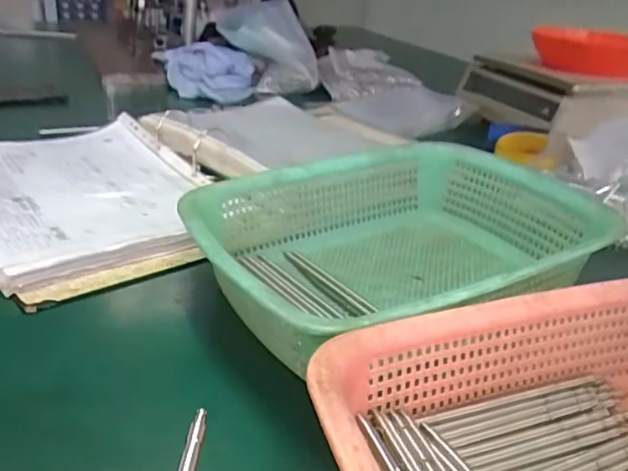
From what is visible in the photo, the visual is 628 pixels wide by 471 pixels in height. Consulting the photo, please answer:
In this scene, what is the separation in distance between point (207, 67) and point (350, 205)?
0.595 meters

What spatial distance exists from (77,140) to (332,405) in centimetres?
56.2

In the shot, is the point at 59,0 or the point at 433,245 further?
the point at 59,0

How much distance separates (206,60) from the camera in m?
1.002

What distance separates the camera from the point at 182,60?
1.014 meters

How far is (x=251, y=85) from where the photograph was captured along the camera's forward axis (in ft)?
3.507

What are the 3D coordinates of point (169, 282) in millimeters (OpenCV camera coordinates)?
(-119, 38, 473)

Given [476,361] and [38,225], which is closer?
[476,361]

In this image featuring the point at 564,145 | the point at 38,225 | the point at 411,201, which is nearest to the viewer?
the point at 38,225

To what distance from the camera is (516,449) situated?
312mm

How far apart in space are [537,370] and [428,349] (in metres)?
0.087

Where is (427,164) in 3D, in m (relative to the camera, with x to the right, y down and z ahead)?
(0.109, -0.068, 0.559)

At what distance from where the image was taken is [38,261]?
43.7 centimetres

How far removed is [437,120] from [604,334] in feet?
1.952

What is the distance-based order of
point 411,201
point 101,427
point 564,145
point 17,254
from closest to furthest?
point 101,427
point 17,254
point 411,201
point 564,145

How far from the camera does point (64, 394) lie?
1.159ft

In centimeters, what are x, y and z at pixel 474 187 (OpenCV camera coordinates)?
(15.0, -4.5, 54.4)

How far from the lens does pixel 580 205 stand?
47.2cm

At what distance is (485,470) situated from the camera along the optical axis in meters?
0.300

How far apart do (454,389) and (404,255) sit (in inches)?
8.23

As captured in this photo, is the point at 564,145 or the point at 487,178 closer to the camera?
the point at 487,178

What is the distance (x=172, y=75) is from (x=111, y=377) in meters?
0.749

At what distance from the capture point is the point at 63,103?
846 millimetres
